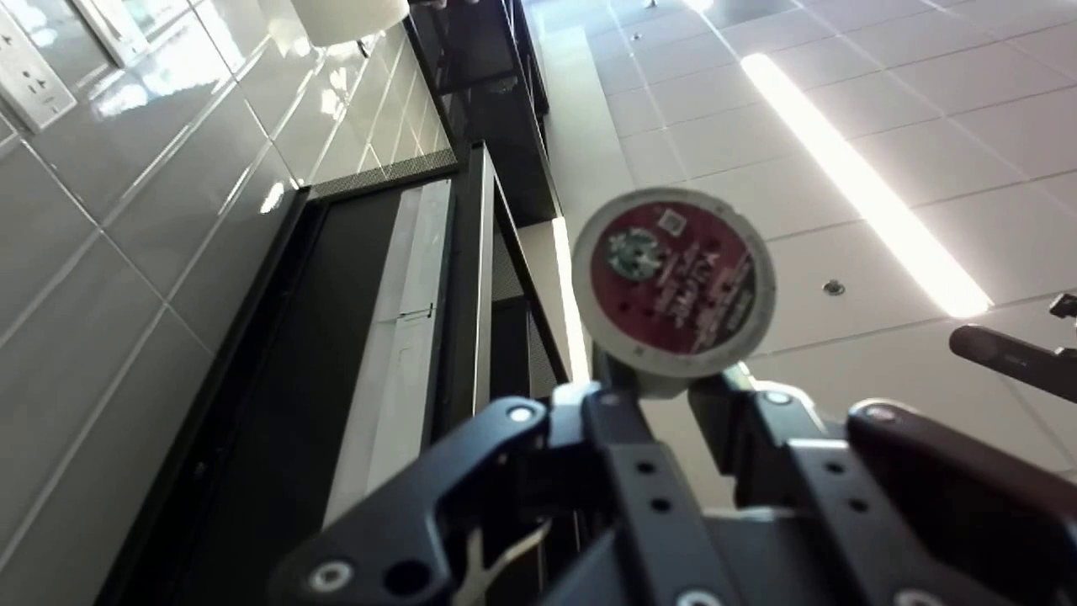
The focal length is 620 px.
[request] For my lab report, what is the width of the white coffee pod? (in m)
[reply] ~0.045 metres
